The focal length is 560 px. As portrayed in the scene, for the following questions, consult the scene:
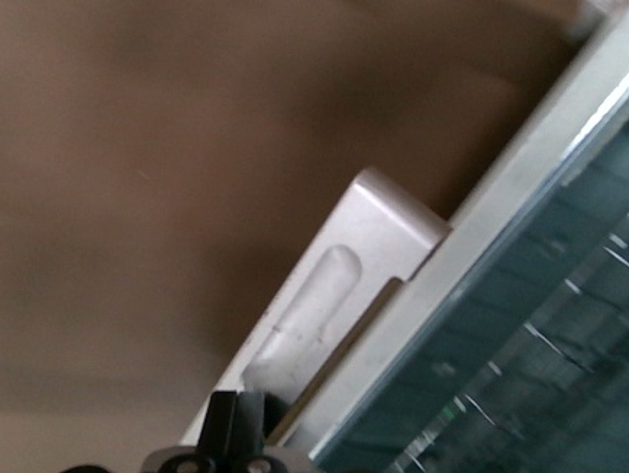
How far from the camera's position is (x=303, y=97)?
0.247 metres

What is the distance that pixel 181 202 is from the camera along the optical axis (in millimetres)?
259

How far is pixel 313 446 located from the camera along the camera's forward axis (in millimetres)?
165

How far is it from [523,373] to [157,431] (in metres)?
0.222

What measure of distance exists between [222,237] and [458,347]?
0.416ft

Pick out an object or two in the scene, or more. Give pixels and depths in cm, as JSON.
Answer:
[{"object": "oven door", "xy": [535, 309], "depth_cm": 27.3}]

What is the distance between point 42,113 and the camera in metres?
0.216

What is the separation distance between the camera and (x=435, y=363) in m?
0.276

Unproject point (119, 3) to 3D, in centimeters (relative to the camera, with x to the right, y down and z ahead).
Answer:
(-7.3, -8.7, 20.1)

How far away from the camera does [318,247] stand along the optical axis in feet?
0.526

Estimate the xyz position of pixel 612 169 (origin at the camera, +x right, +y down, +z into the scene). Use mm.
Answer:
(126, -29, 242)

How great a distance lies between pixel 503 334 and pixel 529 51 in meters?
0.136

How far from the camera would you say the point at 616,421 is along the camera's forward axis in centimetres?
30.8

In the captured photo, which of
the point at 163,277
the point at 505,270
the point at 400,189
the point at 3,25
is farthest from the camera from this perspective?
the point at 163,277

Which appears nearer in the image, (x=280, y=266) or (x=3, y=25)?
(x=3, y=25)

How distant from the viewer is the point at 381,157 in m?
0.279

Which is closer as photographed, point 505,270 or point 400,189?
point 400,189

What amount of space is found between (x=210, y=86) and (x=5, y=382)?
19.8 cm
